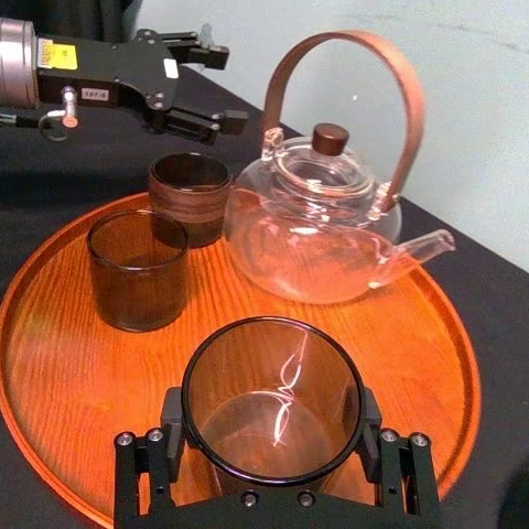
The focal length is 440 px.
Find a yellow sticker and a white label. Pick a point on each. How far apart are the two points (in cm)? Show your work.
Yellow sticker: pixel (56, 53), depth ≈ 31.7 cm
White label: pixel (95, 93), depth ≈ 32.4 cm
Difference in the image plane ≈ 3.7 cm
Depth difference = 32.4 − 31.7 = 0.7 cm
Straight-line distance = √(difference in the image plane² + depth difference²) = √(3.7² + 0.7²) = 3.8 cm
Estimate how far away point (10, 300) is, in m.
0.300
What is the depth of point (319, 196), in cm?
31.5
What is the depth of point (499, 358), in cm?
33.4
